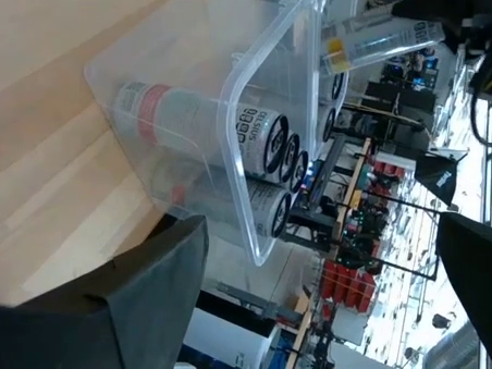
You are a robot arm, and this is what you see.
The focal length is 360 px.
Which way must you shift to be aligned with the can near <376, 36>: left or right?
Right.
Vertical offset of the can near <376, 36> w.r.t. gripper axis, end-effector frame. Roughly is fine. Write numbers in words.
Fifty-seven millimetres up.
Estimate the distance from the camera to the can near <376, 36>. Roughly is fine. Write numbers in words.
Three hundred eighty-seven millimetres.
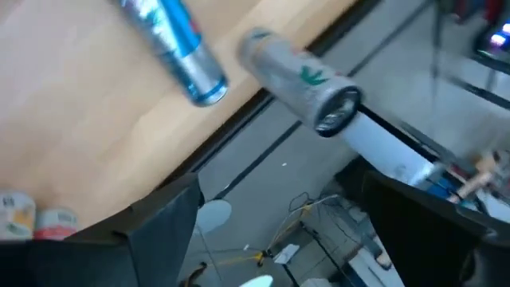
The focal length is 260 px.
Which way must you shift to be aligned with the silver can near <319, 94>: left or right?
Right.
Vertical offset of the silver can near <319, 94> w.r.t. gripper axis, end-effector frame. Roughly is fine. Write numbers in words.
Sixteen millimetres up.
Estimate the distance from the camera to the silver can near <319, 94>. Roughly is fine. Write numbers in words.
Two hundred twenty-four millimetres.
